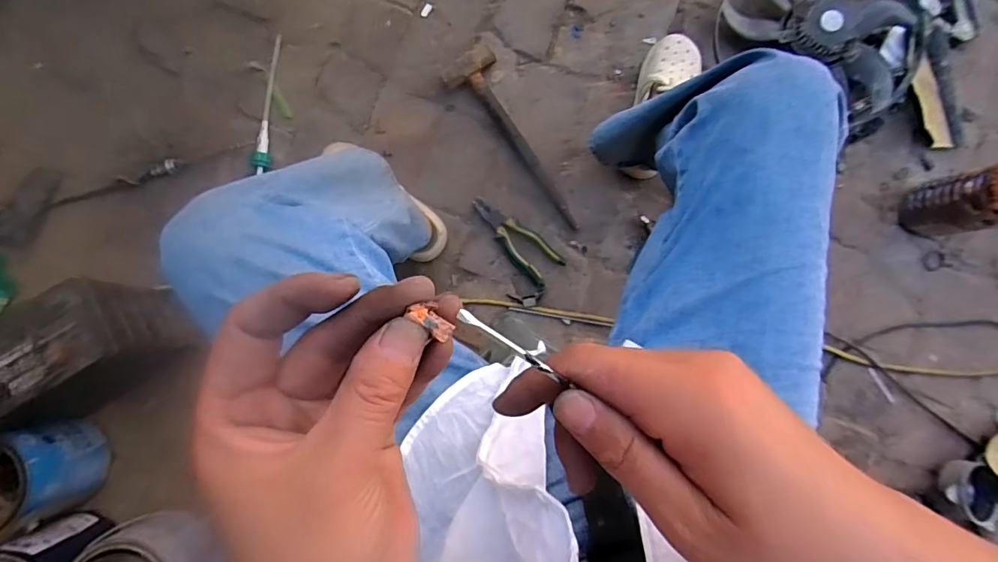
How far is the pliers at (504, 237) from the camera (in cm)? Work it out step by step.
Edge pixels: (474, 200), (543, 290)
True size across the view ~ 20.2 cm
Size in pixels = sqrt((543 - 474)**2 + (290 - 200)**2) = 113 px
Focal length ~ 500 px
Distance from the camera = focal length * true size / size in pixels = 500 * 20.2 / 113 = 89.4 cm
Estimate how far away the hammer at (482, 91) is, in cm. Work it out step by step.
Edge pixels: (443, 74), (577, 227)
True size across the view ~ 35.9 cm
Size in pixels = sqrt((577 - 443)**2 + (227 - 74)**2) = 203 px
Distance from the camera = focal length * true size / size in pixels = 500 * 35.9 / 203 = 88.4 cm
